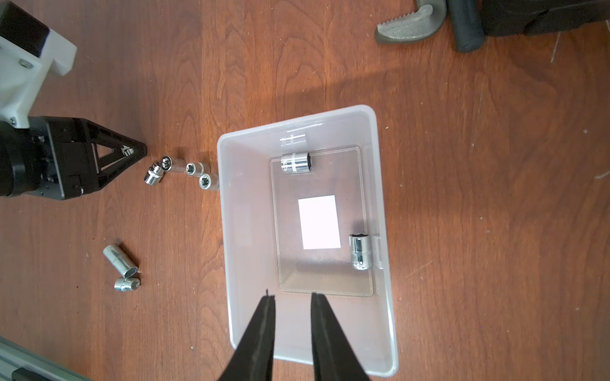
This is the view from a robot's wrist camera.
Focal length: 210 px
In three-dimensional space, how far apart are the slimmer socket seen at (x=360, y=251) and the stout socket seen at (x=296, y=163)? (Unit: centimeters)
8.8 centimeters

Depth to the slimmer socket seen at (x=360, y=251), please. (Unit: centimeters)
17.4 centimeters

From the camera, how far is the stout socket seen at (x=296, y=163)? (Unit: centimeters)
19.2 centimeters

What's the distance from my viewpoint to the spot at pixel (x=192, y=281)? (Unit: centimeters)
25.2 centimeters

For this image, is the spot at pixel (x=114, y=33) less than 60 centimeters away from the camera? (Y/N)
Y

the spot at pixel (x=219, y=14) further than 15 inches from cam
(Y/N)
N

